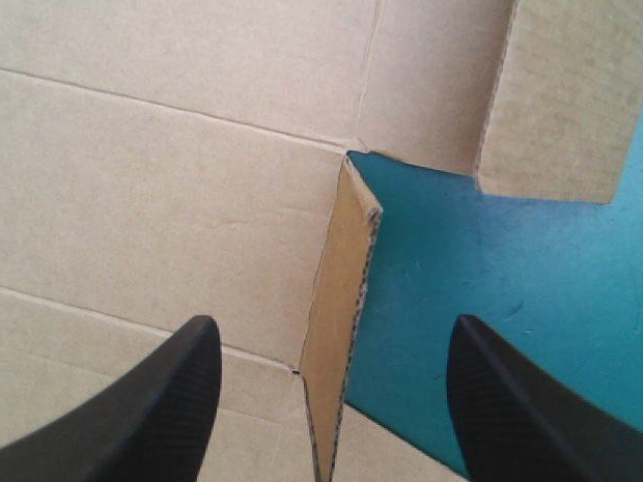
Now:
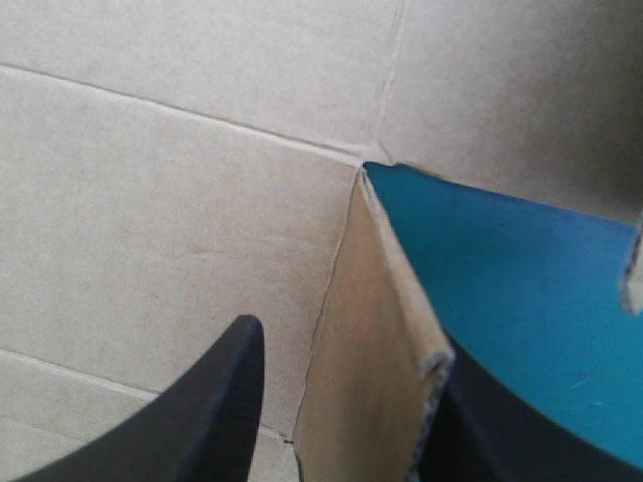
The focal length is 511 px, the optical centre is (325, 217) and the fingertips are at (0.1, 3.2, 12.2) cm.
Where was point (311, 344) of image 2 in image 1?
[312, 291]
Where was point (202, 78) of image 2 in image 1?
[235, 96]
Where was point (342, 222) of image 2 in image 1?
[333, 195]
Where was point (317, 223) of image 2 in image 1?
[315, 197]
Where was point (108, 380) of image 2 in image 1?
[158, 329]
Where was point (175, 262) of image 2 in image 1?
[212, 231]
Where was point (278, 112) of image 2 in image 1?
[287, 118]
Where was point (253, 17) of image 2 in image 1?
[270, 53]
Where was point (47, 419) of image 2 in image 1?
[107, 365]
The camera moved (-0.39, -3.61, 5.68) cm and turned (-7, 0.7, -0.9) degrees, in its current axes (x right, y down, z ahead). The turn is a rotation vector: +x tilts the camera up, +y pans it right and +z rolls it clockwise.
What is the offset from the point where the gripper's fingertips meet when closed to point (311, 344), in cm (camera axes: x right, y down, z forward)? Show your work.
Same point in image 1: (312, 291)
Lens distortion: small
With the camera's turn undone = (312, 291) rotated by (7, -0.7, 0.9) degrees = (305, 228)
Disparity in y = 228 - 344 = -116 px
Pixels from centre = 228 - 217 = 11 px
Depth = (focal length * move down - pixels from centre * move ahead) / disparity = (511 * (-3.61) - 11 * 5.68) / (-116) = (-1844.71 - 62.48) / (-116) = -1907.19 / (-116) = 16.4 cm
Right of the camera = (x - centre x) * depth / focal length = (311 - 325) * 16.4 / 511 = -0.4 cm
Down from the camera = (y - centre y) * depth / focal length = (344 - 217) * 16.4 / 511 = 4.1 cm
Offset = (right, down, depth) - fingertips = (-0.4, 4.1, 16.4) - (0.1, 3.2, 12.2) = (-0.5, 0.9, 4.2) cm
Would the fingertips close on that exact spot? no
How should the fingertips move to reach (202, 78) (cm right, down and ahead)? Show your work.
Same point in image 1: (235, 96)
Lens distortion: small
With the camera's turn undone = (235, 96) rotated by (7, -0.7, 0.9) degrees = (227, 26)
Disparity in y = 26 - 78 = -52 px
Pixels from centre = 26 - 217 = -191 px
Depth = (focal length * move down - pixels from centre * move ahead) / disparity = (511 * (-3.61) - (-191) * 5.68) / (-52) = (-1844.71 - (-1084.88)) / (-52) = -759.83 / (-52) = 14.6 cm
Right of the camera = (x - centre x) * depth / focal length = (202 - 325) * 14.6 / 511 = -3.5 cm
Down from the camera = (y - centre y) * depth / focal length = (78 - 217) * 14.6 / 511 = -4.0 cm
Offset = (right, down, depth) - fingertips = (-3.5, -4.0, 14.6) - (0.1, 3.2, 12.2) = (-3.6, -7.2, 2.4) cm
Would the fingertips close on that exact spot? no
